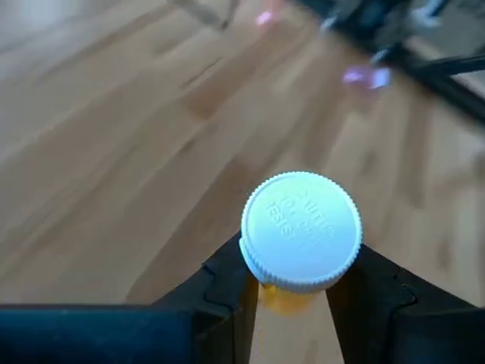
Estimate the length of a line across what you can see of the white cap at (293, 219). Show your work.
True size ≈ 2.9 cm
Endpoints: (276, 175), (322, 290)
Size in the image = sqrt((322 - 276)^2 + (290 - 175)^2) = 124 px
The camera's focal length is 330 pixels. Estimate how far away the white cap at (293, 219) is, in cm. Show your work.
Distance = focal length * true size / size in the image = 330 * 2.9 / 124 = 7.7 cm
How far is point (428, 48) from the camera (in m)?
0.593
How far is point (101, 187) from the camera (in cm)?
26.2
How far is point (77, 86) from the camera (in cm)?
30.7
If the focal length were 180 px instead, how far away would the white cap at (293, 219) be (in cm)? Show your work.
Distance = focal length * true size / size in the image = 180 * 2.9 / 124 = 4.2 cm
